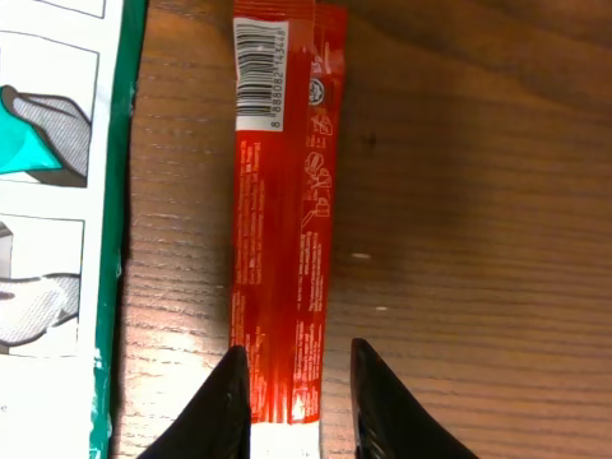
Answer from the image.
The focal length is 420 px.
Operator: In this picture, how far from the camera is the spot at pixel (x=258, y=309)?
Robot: about 11.6cm
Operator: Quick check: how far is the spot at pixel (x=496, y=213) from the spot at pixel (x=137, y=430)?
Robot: about 13.1cm
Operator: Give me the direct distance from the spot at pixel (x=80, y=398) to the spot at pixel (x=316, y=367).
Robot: about 6.8cm
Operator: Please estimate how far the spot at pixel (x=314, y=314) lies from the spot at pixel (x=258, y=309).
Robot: about 1.6cm
